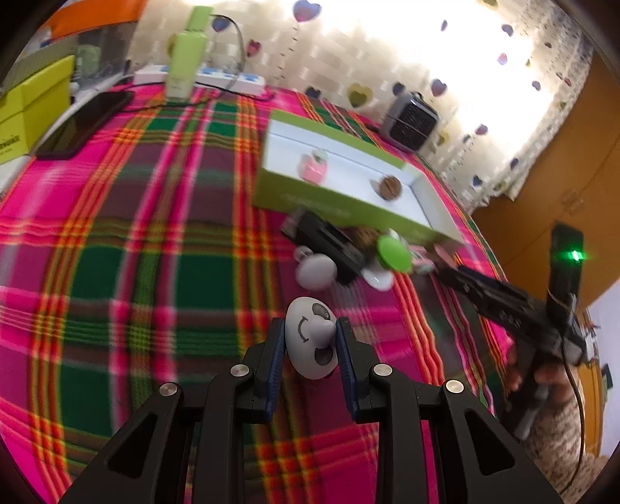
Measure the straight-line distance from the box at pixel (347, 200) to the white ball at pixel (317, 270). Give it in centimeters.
7.0
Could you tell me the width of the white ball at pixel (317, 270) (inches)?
1.0
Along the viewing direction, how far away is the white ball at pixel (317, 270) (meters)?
0.148
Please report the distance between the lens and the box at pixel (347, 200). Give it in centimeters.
18.3
